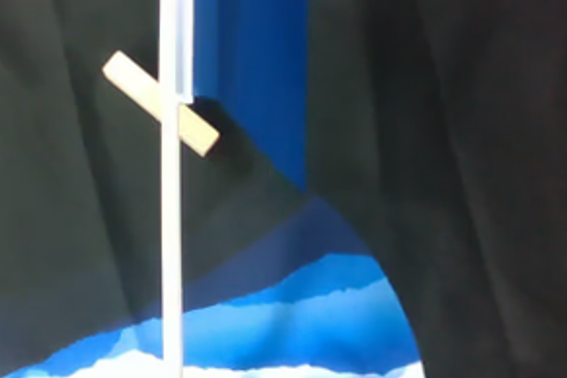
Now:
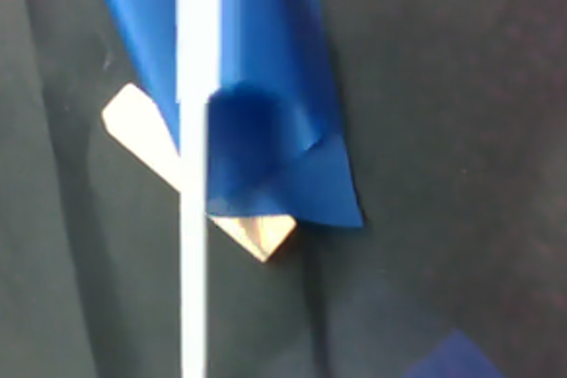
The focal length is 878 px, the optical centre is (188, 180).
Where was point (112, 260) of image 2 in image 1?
[110, 158]
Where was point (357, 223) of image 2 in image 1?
[260, 133]
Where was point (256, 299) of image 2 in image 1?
[198, 180]
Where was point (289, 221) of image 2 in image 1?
[216, 132]
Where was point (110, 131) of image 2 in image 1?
[109, 80]
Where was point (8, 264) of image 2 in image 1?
[47, 161]
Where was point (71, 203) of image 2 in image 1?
[84, 124]
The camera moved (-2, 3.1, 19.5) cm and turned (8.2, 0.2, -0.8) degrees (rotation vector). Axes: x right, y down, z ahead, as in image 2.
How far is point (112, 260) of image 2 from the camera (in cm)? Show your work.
In image 1: (110, 158)
Lens distortion: small
Without the rotation = (110, 158) rotated by (-8.2, -0.2, 0.8) degrees = (106, 283)
Disparity in y = 283 - 260 = 23 px
Pixels from centre = 283 - 180 = 103 px
Depth = (focal length * move down - pixels from centre * move ahead) / disparity = (878 * 3.1 - 103 * 19.5) / 23 = (2721.8 - 2008.5) / 23 = 713.3 / 23 = 31.0 cm
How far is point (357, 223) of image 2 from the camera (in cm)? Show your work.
In image 1: (260, 133)
Lens distortion: small
Without the rotation = (260, 133) rotated by (-8.2, -0.2, 0.8) degrees = (257, 260)
Disparity in x = 257 - 357 = -100 px
Pixels from centre = 257 - 188 = 69 px
Depth = (focal length * move right - pixels from centre * move ahead) / disparity = (878 * (-2) - 69 * 19.5) / (-100) = (-1756 - 1345.5) / (-100) = -3101.5 / (-100) = 31.0 cm
